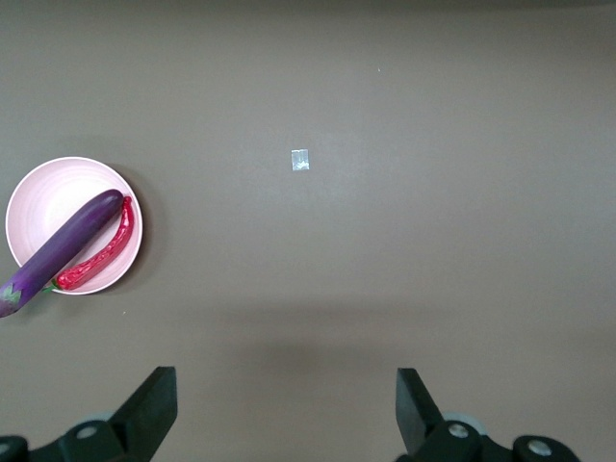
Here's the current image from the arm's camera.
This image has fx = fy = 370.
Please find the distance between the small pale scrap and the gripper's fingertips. Roughly 415 mm.
